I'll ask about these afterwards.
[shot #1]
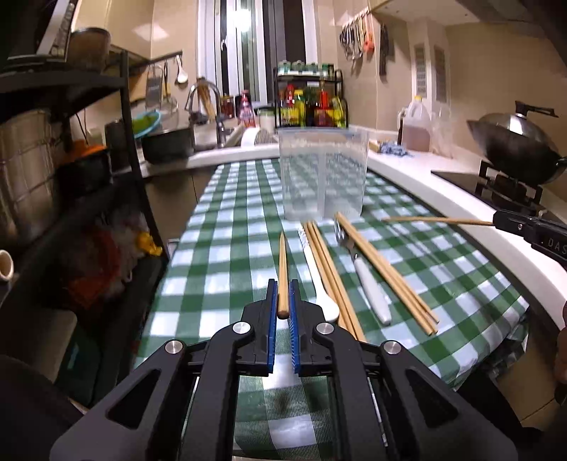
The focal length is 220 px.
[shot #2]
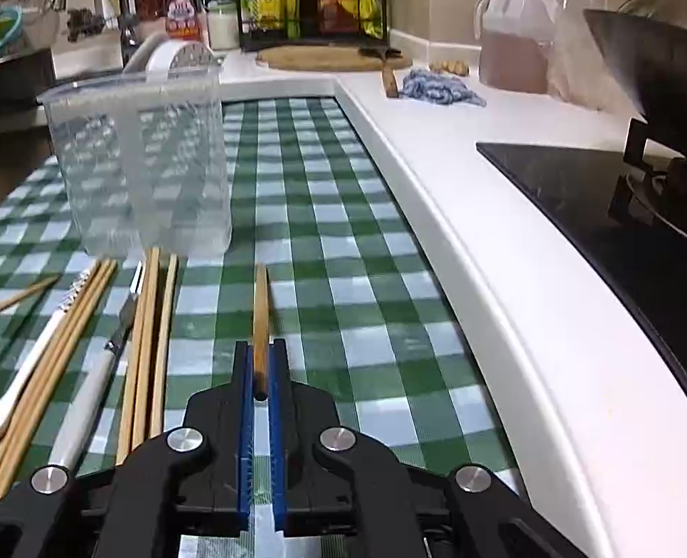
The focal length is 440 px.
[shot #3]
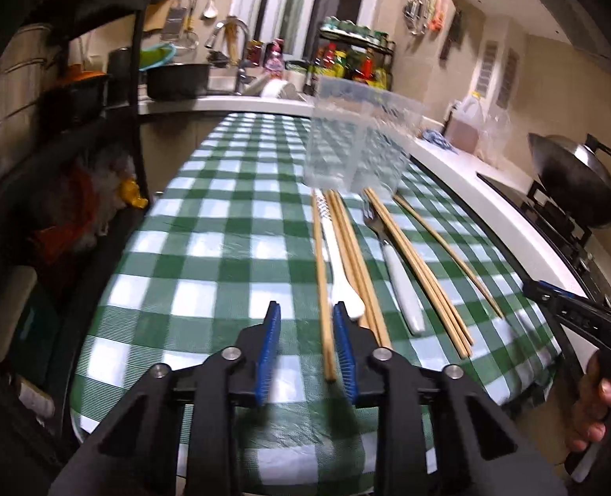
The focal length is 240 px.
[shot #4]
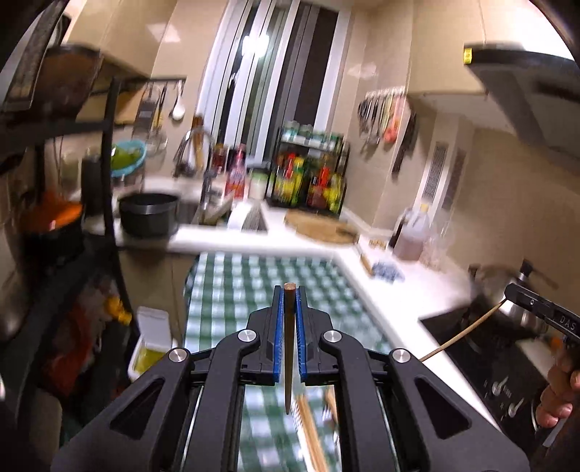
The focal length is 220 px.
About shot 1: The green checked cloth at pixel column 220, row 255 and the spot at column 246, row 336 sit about 0.237 meters from each other.
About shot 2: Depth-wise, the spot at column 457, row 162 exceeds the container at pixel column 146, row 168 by 0.092 meters.
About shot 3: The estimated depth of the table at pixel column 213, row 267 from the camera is 0.188 meters.
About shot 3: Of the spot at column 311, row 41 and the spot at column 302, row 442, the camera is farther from the spot at column 311, row 41.
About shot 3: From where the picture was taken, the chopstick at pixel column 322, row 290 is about 0.187 meters away.
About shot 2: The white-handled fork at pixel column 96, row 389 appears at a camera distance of 0.223 meters.
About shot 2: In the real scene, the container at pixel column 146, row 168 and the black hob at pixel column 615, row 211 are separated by 0.397 meters, point to point.
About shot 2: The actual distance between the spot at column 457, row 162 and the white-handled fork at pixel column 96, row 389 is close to 0.358 meters.
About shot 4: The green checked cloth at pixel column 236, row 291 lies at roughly 0.585 meters from the camera.
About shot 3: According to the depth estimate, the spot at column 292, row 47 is 0.982 meters from the camera.
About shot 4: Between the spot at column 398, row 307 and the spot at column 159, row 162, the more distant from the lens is the spot at column 159, row 162.
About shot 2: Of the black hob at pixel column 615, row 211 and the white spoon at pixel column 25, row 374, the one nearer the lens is the white spoon.
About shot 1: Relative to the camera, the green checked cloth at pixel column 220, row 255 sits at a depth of 0.295 meters.
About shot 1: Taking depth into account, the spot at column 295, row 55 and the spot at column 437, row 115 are 0.980 meters apart.
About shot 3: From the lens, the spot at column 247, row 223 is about 0.239 meters away.
